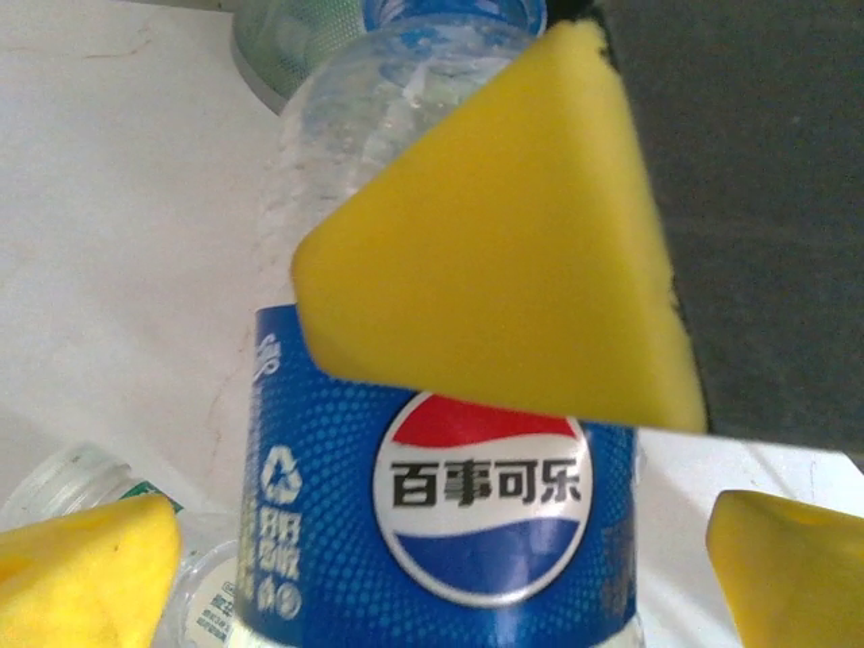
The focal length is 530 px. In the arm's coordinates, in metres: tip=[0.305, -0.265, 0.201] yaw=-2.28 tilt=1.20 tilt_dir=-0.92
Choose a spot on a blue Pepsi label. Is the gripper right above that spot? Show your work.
Blue Pepsi label: pixel (412, 519)
Going straight down, the gripper lands at: (441, 520)
Offset right in the picture ≈ -0.018 m
Offset up in the picture ≈ -0.011 m
Picture right, in the arm's axes = (cos(yaw), sin(yaw)) = (cos(-2.28), sin(-2.28)) = (-0.651, -0.759)
Picture up, in the arm's axes = (-sin(yaw), cos(yaw)) = (0.759, -0.651)
Move = offset right · picture right + offset up · picture up = -0.018 · (-0.651, -0.759) + (-0.011) · (0.759, -0.651) = (0.003, 0.021) m
New position = tip + move = (0.305, -0.265) + (0.003, 0.021) = (0.308, -0.244) m
Length of the move = √(0.003² + 0.021²) = 0.021 m
Lined up (within 0.02 m)? 0.021 ≥ 0.02, so no
